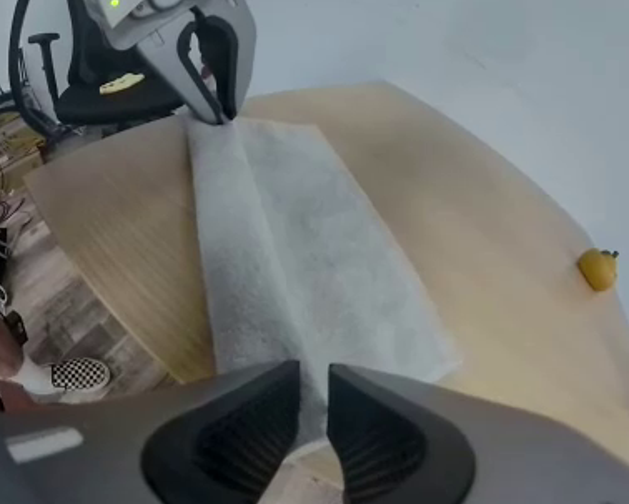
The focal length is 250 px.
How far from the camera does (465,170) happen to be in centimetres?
43.8

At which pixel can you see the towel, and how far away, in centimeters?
[290, 238], 17.5 centimeters

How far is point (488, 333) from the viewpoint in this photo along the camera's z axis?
0.188 m

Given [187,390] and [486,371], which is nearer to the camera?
[187,390]

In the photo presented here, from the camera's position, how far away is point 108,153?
0.165 meters

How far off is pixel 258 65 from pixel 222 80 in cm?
105.5

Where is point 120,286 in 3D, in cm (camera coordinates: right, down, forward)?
(-10.5, 2.0, 11.7)

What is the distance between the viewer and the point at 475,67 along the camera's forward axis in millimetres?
624

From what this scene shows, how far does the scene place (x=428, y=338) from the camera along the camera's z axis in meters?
0.163

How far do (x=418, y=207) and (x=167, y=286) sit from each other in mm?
258

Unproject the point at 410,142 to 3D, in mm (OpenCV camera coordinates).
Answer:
(173, -198, 413)

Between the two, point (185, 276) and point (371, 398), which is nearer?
point (371, 398)

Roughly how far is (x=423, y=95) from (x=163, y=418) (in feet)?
3.361

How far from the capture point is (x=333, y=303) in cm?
15.5

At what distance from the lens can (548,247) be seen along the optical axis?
0.384 meters

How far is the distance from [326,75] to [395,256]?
0.978 m

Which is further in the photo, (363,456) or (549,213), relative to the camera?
(549,213)

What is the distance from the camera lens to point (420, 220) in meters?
0.256
